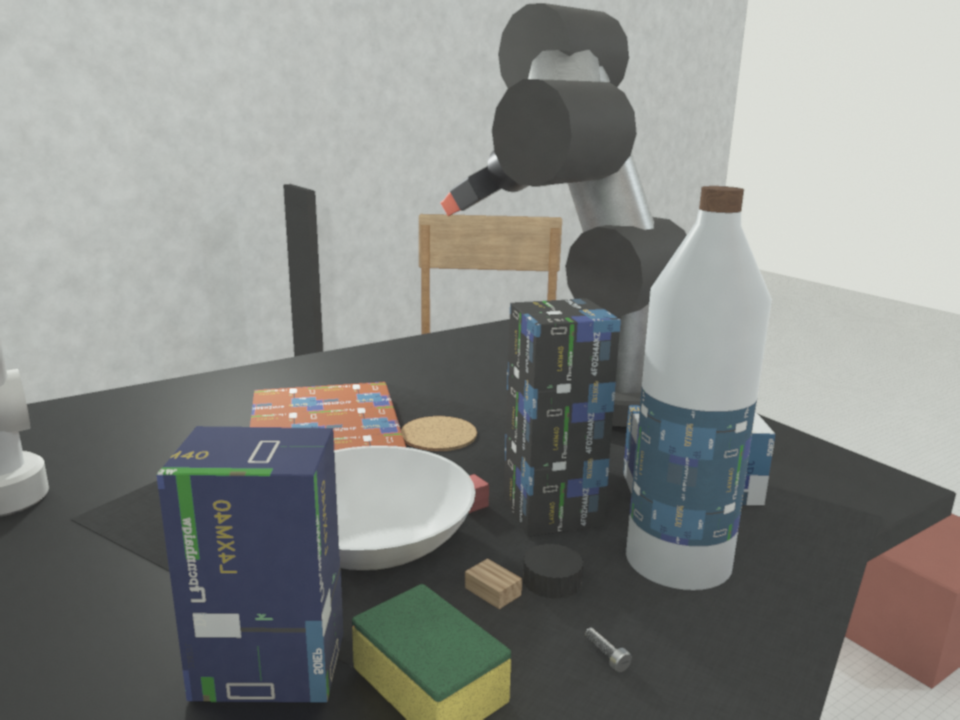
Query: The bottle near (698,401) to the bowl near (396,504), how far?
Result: 30.4 centimetres
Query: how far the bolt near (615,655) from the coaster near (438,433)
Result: 40.1 centimetres
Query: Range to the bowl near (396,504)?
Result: 72.1 centimetres
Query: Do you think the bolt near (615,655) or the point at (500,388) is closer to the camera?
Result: The bolt near (615,655)
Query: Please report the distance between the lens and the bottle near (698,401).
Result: 56.5 centimetres
